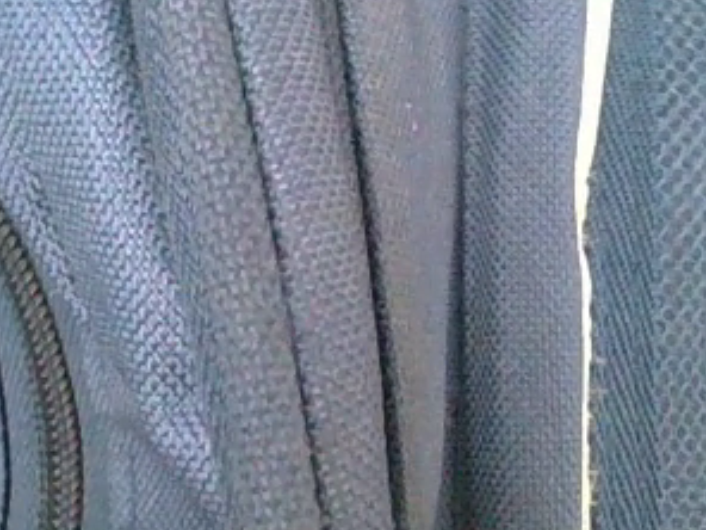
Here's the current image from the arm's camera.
Prompt: Work out how far the spot at (177, 111) is from the camera's viewpoint.
Response: about 2.9 inches

Prompt: depth of the spot at (382, 428)
Response: about 3.1 inches

Prompt: Next: the spot at (94, 471) or the spot at (332, 261), which is closer to the camera?
Response: the spot at (332, 261)

Prompt: Tell me the distance from the viewpoint to the spot at (678, 20).
Response: about 4.7 inches

Prompt: Tell me how far it is between the spot at (573, 454) and the spot at (382, 428).
Response: about 1.8 inches

Prompt: From the camera, how far is the spot at (573, 454)?
Response: about 4.6 inches

Prompt: Camera distance of the spot at (702, 232)?
Response: about 4.7 inches

